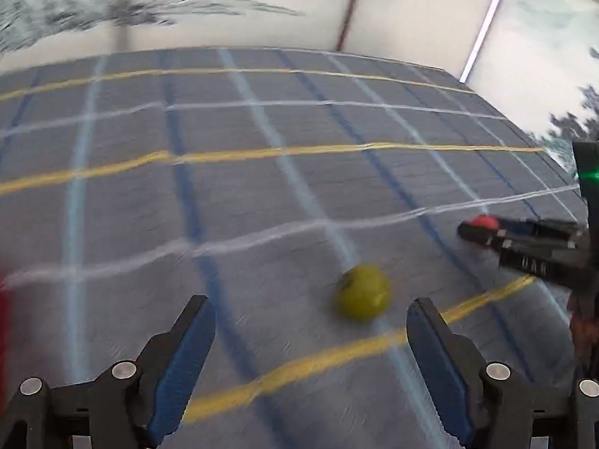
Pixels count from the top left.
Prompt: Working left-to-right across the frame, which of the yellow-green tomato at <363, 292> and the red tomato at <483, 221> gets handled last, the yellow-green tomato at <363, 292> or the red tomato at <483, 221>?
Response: The red tomato

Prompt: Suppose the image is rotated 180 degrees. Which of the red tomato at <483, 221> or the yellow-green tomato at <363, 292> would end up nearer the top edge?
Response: The yellow-green tomato

